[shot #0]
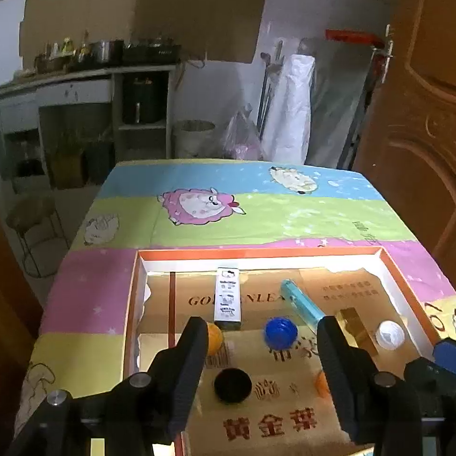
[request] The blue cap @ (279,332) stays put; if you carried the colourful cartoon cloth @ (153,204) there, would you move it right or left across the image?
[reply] Right.
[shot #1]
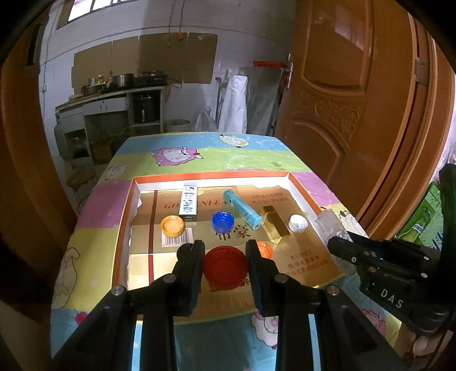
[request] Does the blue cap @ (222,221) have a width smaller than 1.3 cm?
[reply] No.
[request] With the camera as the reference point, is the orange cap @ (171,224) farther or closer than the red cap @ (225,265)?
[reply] Farther.
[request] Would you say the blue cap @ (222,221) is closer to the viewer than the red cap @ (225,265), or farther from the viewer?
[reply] Farther.
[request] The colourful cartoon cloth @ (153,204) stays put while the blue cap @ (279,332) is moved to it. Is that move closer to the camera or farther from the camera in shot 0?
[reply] Farther.
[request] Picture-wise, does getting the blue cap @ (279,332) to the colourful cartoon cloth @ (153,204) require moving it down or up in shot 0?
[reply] Up.
